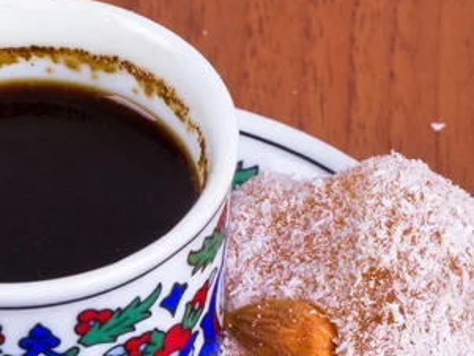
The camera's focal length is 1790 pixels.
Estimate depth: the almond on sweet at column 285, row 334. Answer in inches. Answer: 11.0 in
